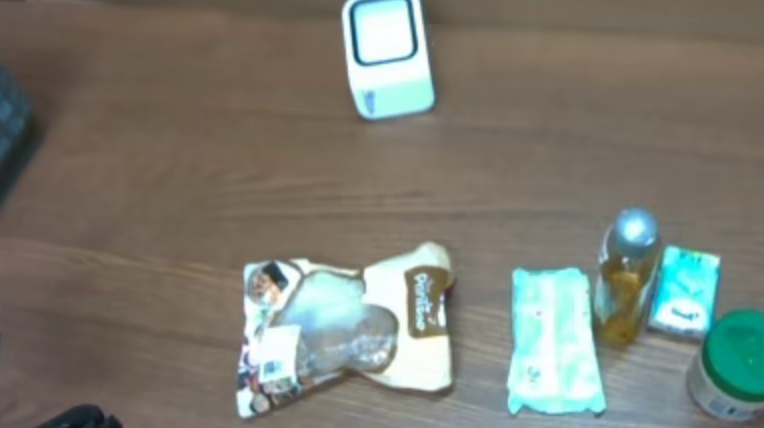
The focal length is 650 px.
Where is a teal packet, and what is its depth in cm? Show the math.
Position in the image: (557, 387)
Edge pixels: (557, 271), (557, 413)
Size in the image = 413 - 271 = 142 px
Actual size ~ 12.2 cm
Distance from the camera = focal length * actual size / size in the image = 650 * 12.2 / 142 = 55.8 cm
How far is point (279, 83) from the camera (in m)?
0.804
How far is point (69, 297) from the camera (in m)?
0.672
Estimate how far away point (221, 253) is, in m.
0.680
